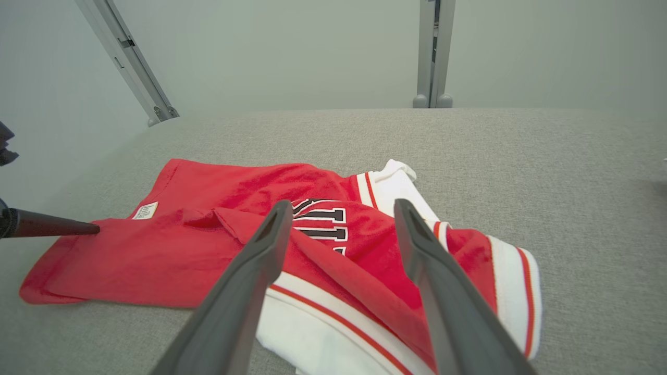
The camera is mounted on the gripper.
How far does the spot at x=77, y=269 lie from the point of view of this shot? Round it.
Answer:
25 centimeters
How far does the spot at x=313, y=91 lie from the point of view of this shot? Round it.
Answer:
83 centimeters
How far does the spot at x=62, y=326 lie from the point of view of this shot? Round it.
Answer:
23 centimeters
How far does the spot at x=432, y=259 lie from the point of view of this shot? Round it.
Answer:
8 centimeters
How far does the spot at x=269, y=105 lie from the point of view of this shot? Round it.
Answer:
91 centimeters
